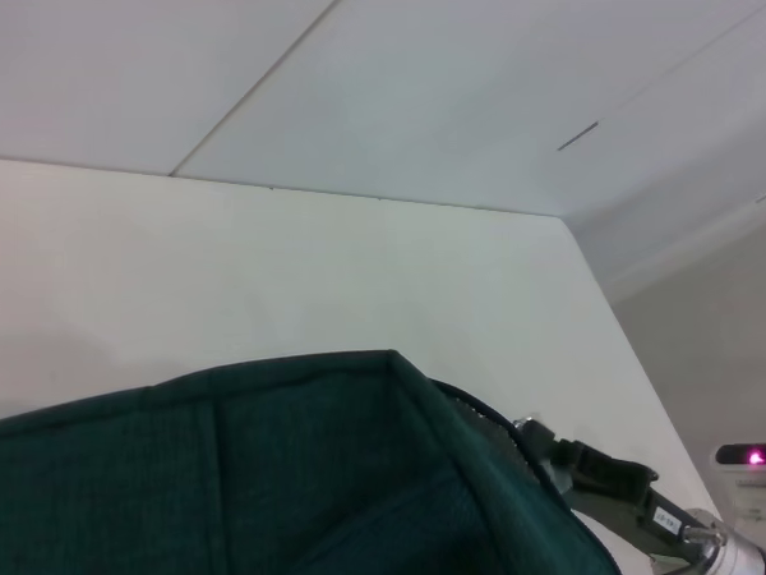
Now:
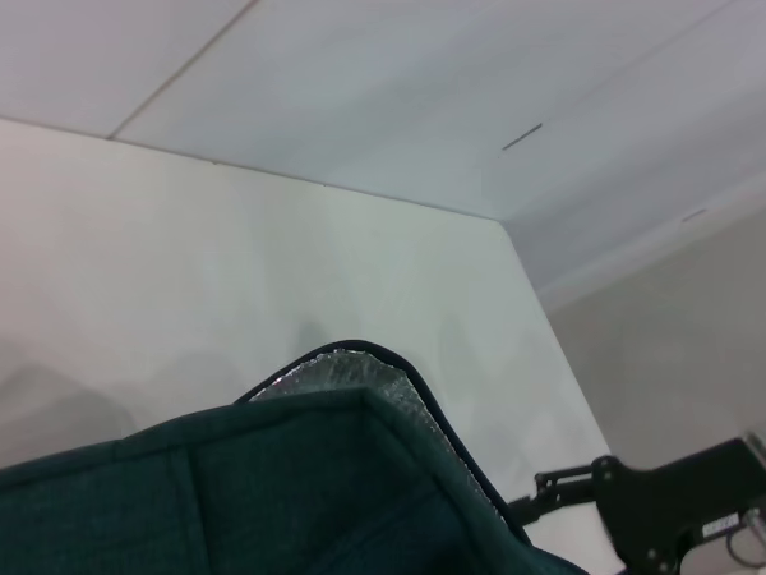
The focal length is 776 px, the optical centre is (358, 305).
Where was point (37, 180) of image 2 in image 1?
[108, 222]
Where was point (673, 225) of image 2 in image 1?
[744, 207]
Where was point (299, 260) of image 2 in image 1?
[357, 276]
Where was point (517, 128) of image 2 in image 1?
[571, 129]
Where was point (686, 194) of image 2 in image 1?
[755, 177]
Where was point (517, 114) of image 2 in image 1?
[570, 117]
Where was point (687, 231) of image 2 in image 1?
[760, 213]
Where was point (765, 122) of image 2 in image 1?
out of view
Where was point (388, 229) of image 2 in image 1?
[445, 236]
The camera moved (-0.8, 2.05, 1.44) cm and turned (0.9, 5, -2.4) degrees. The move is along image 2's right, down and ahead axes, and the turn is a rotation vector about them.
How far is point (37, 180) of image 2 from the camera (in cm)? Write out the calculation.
Match in image 1: (108, 222)
Lens distortion: small
With the camera's turn undone = (108, 222) rotated by (-0.9, -5, 2.4) degrees = (35, 220)
Disparity in y = 220 − 180 = 40 px
Pixels from centre = 220 − 305 = -85 px
Depth = (focal length × move down − pixels from centre × move ahead) / disparity = (776 × 2.05 − (-85) × 1.44) / 40 = (1590.8 − (-122.4)) / 40 = 1713.2 / 40 = 42.8 cm
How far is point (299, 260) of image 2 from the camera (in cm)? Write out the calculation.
Match in image 1: (357, 276)
Lens distortion: small
With the camera's turn undone = (357, 276) rotated by (-0.9, -5, 2.4) degrees = (290, 287)
Disparity in y = 287 − 260 = 27 px
Pixels from centre = 287 − 305 = -18 px
Depth = (focal length × move down − pixels from centre × move ahead) / disparity = (776 × 2.05 − (-18) × 1.44) / 27 = (1590.8 − (-25.92)) / 27 = 1616.72 / 27 = 59.9 cm
